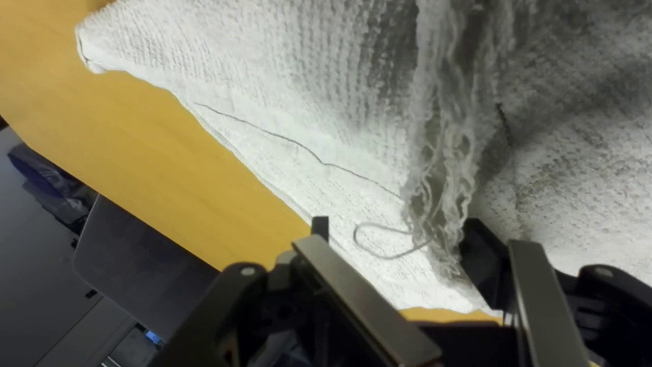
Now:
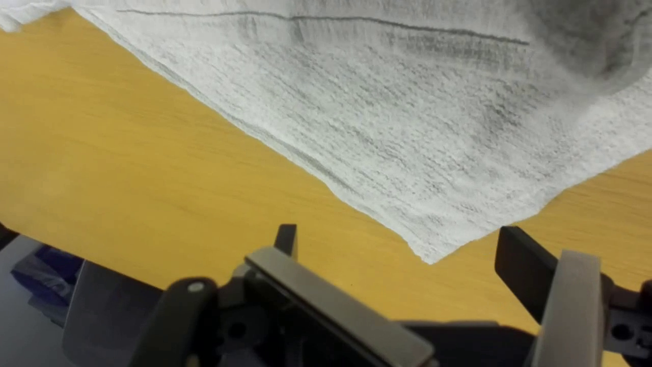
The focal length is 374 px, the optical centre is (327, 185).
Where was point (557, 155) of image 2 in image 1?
hidden
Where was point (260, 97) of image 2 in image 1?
[289, 181]
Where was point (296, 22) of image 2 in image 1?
[328, 166]
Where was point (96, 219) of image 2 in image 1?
[121, 176]
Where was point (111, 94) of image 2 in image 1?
[167, 122]
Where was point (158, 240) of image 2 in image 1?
[174, 209]
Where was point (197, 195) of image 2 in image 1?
[219, 201]
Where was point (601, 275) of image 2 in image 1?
on the gripper
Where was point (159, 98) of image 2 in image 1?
[207, 142]
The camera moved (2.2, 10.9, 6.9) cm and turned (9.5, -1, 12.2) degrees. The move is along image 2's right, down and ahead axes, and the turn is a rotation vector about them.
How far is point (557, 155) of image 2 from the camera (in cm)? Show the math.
Same point in image 1: hidden, so can't triangulate
Estimated depth ≈ 19.0 cm
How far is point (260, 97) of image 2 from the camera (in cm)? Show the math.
Same point in image 1: (289, 181)
Lens distortion: small
Corrected for the turn = (289, 181) rotated by (-9.5, 1, -12.2) degrees = (302, 251)
Shift in y = 251 - 97 = 154 px
Pixels from centre = 251 - 185 = 66 px
Depth = (focal length · move down - pixels from centre · move ahead) / shift = (374 · 10.9 - 66 · 6.9) / 154 = (4076.6 - 455.4) / 154 = 3621.2 / 154 = 23.5 cm
